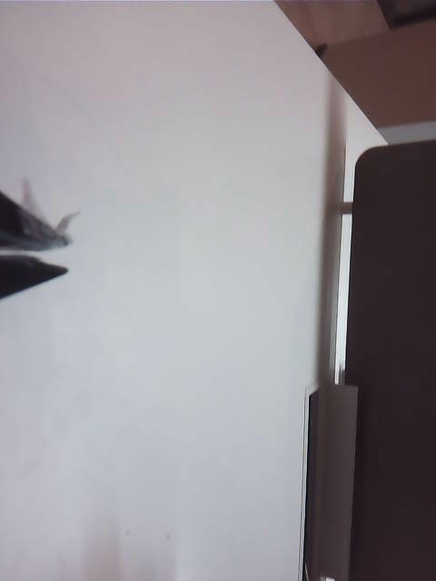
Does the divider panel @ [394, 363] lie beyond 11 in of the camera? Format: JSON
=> {"answer": true}
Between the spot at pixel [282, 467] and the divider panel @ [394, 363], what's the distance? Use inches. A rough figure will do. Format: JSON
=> {"answer_in": 11}
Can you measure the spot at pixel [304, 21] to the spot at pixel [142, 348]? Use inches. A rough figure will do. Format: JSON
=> {"answer_in": 97}
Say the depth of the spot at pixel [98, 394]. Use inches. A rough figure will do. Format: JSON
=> {"answer_in": 12}
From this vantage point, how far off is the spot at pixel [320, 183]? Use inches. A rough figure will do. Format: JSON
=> {"answer_in": 26}
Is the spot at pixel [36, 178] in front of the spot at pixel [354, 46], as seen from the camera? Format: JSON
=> {"answer": true}
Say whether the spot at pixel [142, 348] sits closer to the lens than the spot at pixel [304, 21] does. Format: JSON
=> {"answer": true}
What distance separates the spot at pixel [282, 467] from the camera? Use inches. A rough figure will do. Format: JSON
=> {"answer_in": 24}
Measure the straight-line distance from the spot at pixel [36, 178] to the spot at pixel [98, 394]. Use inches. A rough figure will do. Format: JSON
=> {"answer_in": 6}
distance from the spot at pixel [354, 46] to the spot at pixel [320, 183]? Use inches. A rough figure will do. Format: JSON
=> {"answer_in": 74}
